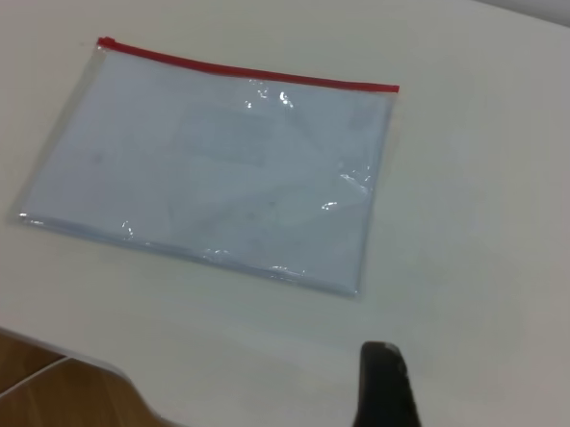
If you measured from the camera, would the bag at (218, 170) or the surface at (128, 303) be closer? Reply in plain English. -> That would be the surface at (128, 303).
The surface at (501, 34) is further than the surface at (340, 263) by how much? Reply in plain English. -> The surface at (501, 34) sits 17.4 centimetres further back.
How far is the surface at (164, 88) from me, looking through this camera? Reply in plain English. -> The depth is 60.3 centimetres.
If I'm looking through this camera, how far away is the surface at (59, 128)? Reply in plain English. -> Close to 56.8 centimetres.
